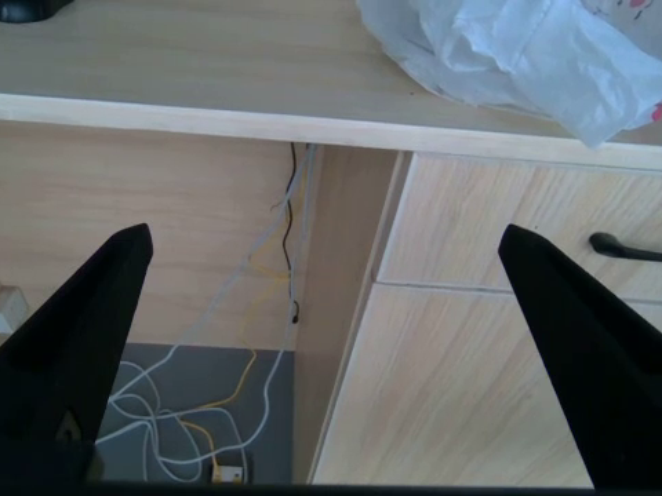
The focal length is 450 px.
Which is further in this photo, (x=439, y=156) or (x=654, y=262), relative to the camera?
(x=654, y=262)

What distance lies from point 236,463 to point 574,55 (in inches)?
39.75

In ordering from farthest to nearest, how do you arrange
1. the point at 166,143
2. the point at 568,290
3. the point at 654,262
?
the point at 166,143 > the point at 654,262 > the point at 568,290

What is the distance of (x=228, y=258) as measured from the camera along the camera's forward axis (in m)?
0.98

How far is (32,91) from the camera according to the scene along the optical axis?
0.27 m

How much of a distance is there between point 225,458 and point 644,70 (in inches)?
40.33

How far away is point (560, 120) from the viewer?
0.26 metres

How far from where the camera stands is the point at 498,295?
415 mm

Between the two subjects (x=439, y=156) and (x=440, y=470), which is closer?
(x=439, y=156)

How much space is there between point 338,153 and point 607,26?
385 mm

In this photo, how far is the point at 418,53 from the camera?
0.33 meters

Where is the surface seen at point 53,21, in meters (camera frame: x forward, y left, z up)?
(0.350, 0.225, 0.184)

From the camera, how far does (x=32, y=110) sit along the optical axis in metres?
0.27

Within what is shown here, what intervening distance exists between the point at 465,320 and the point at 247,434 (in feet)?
2.56

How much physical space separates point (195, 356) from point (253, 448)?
28.3 centimetres

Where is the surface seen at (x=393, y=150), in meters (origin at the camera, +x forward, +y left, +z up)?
(0.337, -0.045, 0.071)

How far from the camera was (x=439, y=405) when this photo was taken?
1.771ft

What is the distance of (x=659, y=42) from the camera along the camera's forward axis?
34.6 cm

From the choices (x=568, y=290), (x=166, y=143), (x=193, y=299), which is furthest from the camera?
(x=193, y=299)

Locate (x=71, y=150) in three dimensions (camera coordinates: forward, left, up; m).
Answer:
(0.773, 0.464, 0.173)

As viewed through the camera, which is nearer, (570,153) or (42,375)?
(42,375)

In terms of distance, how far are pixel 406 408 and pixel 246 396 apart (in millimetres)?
654

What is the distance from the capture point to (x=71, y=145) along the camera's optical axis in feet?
2.52
